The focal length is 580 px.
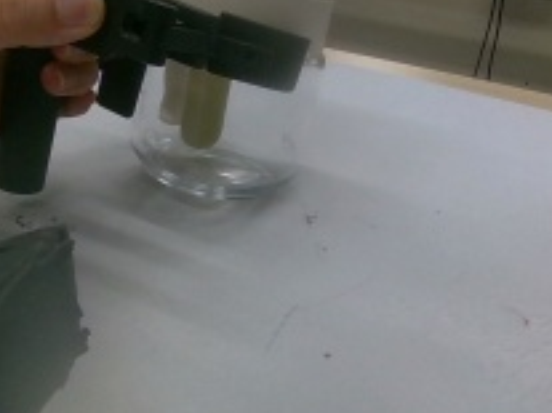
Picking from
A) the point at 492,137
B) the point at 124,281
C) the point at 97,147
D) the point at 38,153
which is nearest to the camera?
the point at 124,281

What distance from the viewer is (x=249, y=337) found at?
0.672 ft

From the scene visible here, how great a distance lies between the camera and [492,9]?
1.404 m

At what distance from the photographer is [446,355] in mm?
199

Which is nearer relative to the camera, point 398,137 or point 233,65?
point 233,65

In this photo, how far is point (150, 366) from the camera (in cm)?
19.2

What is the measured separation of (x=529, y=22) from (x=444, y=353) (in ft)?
4.555

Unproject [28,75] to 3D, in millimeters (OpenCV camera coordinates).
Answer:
(-101, -54, 239)

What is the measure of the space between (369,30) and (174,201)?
4.696ft

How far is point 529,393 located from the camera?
0.607ft

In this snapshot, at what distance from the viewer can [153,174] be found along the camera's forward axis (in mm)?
299

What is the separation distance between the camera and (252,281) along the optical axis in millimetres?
233

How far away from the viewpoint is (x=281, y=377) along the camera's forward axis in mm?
189

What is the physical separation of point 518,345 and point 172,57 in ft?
0.528

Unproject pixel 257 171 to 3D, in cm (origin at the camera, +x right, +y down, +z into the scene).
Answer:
(-0.9, -1.7, 29.4)

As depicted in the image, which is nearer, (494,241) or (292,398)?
(292,398)

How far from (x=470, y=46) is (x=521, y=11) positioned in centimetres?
14.4

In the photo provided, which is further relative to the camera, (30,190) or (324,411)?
(30,190)

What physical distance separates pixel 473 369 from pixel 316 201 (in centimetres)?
12.0

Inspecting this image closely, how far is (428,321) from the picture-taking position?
21.4cm

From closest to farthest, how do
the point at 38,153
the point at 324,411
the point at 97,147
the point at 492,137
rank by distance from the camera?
the point at 324,411 → the point at 38,153 → the point at 97,147 → the point at 492,137

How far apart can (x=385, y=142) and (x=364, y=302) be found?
0.503 feet

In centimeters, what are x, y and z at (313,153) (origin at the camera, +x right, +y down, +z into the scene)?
(2.2, -3.1, 33.4)
